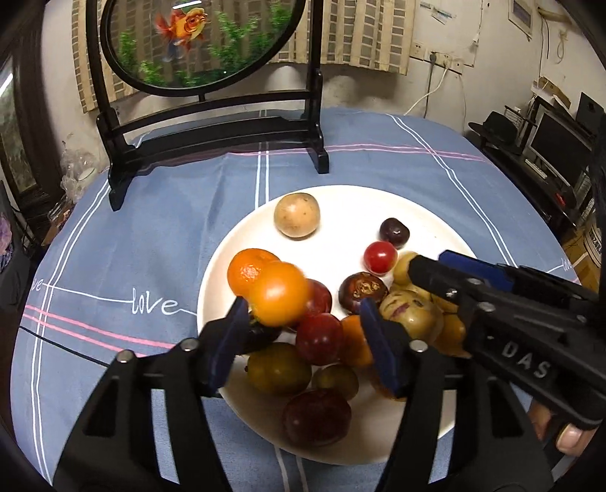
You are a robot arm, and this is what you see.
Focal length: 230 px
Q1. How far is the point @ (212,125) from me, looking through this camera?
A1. 12.4 inches.

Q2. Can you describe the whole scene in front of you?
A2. I'm looking down at a table with a blue cloth that has white and pink lines on it, and a white plate piled with fruit in several colours. Behind the plate is a round decorative screen with a goldfish and green plants, set in a black frame. A computer monitor sits on a dark desk to the right, and curtains hang along the back wall.

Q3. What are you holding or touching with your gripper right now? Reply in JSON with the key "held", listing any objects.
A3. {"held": ["orange fruit"]}

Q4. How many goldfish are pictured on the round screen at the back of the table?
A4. There is one goldfish on the screen.

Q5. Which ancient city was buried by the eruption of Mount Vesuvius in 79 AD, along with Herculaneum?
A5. Pompeii

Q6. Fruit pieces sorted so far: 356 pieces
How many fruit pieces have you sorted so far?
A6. 356 pieces

